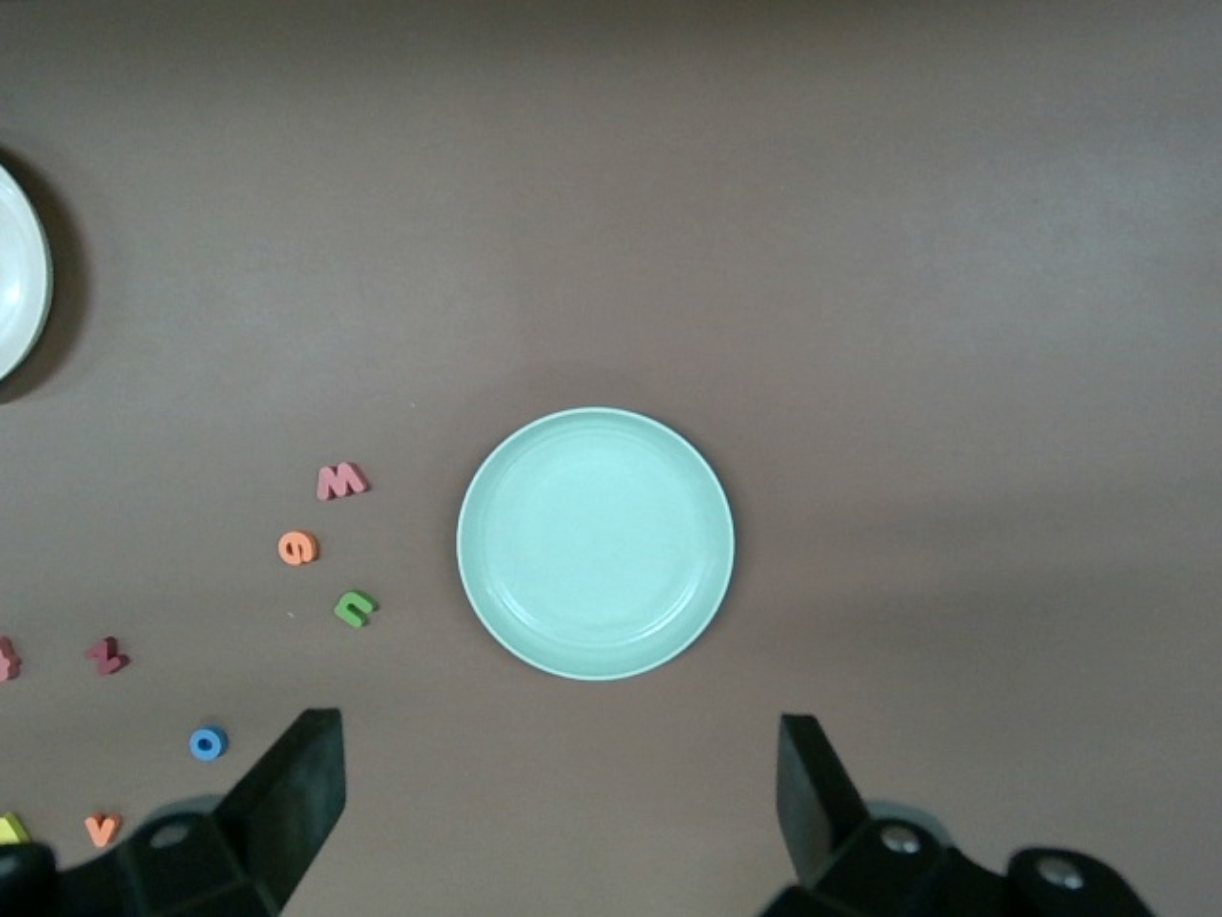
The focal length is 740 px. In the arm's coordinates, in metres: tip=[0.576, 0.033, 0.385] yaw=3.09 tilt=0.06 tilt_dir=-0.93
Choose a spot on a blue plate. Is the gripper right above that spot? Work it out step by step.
Blue plate: at (596, 526)
Going straight down, the gripper lands at: (615, 504)
Offset right in the picture: about -0.014 m
Offset up in the picture: about -0.016 m
Picture right, in the arm's axes = (cos(yaw), sin(yaw)) = (cos(3.09), sin(3.09)) = (-0.999, 0.052)
Picture up, in the arm's axes = (-sin(yaw), cos(yaw)) = (-0.052, -0.999)
Move = offset right * picture right + offset up * picture up = -0.014 * (-0.999, 0.052) + (-0.016) * (-0.052, -0.999) = (0.015, 0.015) m
Goal = tip + move = (0.576, 0.033) + (0.015, 0.015) = (0.591, 0.048) m
Distance to move = sqrt(0.015^2 + 0.015^2) = 0.021 m
Lined up (within 0.02 m)? 0.021 >= 0.02, so no
